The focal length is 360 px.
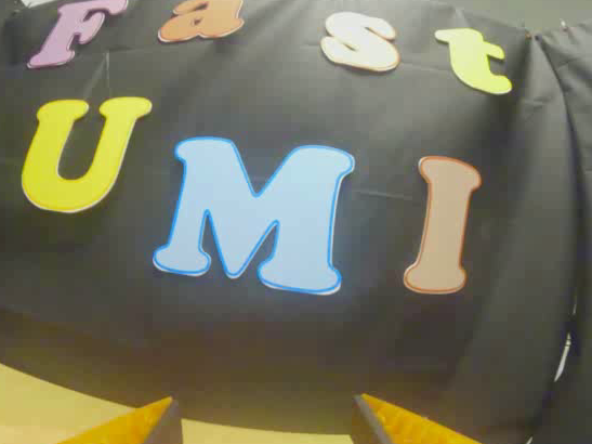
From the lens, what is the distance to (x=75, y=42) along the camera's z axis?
0.727 m

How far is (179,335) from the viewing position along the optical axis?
1.946 ft

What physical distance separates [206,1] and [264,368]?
109.0 cm

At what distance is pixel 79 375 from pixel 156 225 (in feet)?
1.349

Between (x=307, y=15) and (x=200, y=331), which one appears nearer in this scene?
(x=200, y=331)

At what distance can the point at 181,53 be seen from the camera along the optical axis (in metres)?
0.728

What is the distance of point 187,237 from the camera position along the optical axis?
0.617m

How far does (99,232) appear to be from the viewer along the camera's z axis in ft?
1.996

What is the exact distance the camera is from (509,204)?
67.1cm

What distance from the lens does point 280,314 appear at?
0.614 metres

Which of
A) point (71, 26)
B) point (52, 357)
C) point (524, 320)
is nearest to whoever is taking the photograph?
point (52, 357)

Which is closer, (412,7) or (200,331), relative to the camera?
(200,331)

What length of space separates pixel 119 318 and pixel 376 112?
712mm

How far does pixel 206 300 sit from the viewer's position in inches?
23.82

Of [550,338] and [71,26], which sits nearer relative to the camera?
[550,338]

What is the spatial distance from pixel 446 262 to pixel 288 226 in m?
0.325

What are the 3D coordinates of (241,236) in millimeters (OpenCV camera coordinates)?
(-98, 30, 622)

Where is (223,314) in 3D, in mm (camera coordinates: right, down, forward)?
(-132, 192, 605)

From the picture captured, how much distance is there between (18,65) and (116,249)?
2.503 feet

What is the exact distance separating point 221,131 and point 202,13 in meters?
0.481

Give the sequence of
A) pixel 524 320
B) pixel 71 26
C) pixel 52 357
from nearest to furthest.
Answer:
pixel 52 357 → pixel 524 320 → pixel 71 26

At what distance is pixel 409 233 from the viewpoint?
644 millimetres

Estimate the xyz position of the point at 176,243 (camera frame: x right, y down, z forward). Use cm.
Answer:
(-22.0, 4.2, 61.4)
